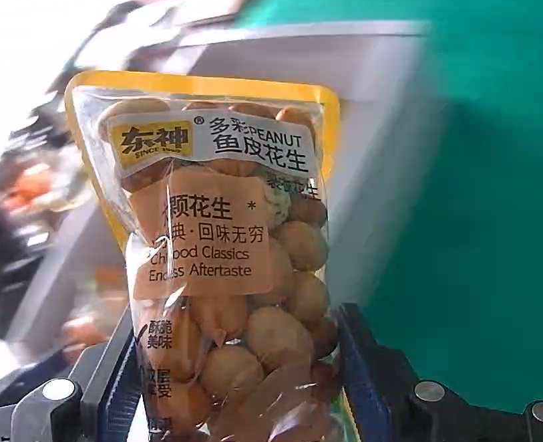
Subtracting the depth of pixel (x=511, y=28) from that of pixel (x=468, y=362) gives -10 centimetres.
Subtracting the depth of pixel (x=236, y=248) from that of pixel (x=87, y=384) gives -2 centimetres.
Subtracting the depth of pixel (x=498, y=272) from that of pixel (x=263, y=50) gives 19 centimetres.
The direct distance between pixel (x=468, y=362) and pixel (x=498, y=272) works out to 7 centimetres.
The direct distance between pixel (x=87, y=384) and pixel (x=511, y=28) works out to 50 centimetres.
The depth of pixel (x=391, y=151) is 37 centimetres.
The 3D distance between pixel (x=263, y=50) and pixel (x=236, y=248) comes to 43 centimetres.
